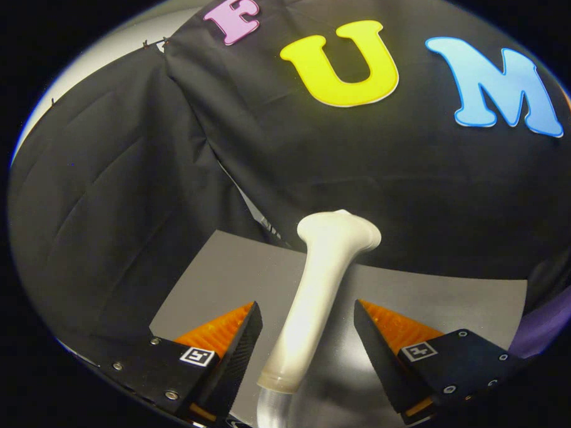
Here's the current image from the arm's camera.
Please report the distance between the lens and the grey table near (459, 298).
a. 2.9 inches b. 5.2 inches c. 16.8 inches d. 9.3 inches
b. 5.2 inches
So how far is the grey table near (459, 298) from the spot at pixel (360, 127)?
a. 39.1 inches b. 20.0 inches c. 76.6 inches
b. 20.0 inches
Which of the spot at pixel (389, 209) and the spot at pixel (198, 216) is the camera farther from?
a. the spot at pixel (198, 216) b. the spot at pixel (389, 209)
a. the spot at pixel (198, 216)
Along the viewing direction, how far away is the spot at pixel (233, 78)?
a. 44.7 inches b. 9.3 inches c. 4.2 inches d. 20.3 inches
d. 20.3 inches
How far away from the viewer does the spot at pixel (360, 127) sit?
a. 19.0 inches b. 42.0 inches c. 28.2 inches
a. 19.0 inches
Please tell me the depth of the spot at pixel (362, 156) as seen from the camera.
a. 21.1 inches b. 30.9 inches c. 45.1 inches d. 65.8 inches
a. 21.1 inches
